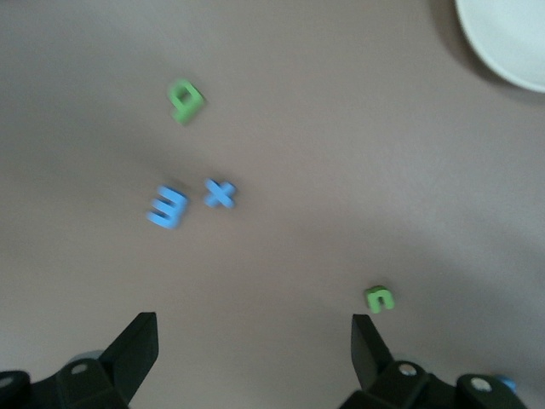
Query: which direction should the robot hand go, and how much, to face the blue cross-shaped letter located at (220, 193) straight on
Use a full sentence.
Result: In the plane at right angles to the fingers, the tool must move to align with the blue cross-shaped letter located at (220, 193) by 41 mm to the left and 63 mm up.
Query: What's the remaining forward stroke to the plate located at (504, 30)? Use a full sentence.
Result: Projected onto the approach axis, the distance from the fingertips to the plate located at (504, 30) comes to 119 mm.
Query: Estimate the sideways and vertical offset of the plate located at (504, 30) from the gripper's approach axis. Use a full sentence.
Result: To center the plate located at (504, 30) on the tool axis, the gripper moves 196 mm to the right and 196 mm up.
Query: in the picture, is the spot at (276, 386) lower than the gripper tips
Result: Yes.
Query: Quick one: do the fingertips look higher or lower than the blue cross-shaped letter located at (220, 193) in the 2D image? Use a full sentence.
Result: The fingertips are lower in the 2D image.
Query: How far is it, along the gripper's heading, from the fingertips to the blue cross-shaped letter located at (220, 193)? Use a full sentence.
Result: Only counting the approach direction, the blue cross-shaped letter located at (220, 193) is forward of the fingertip plane by 146 mm.
